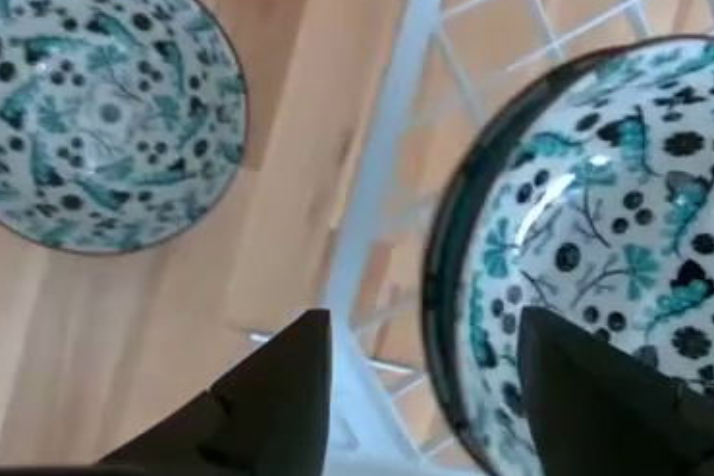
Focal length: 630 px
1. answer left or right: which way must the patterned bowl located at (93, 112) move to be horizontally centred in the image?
Right
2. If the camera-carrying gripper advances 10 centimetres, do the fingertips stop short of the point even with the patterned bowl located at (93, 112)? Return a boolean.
True
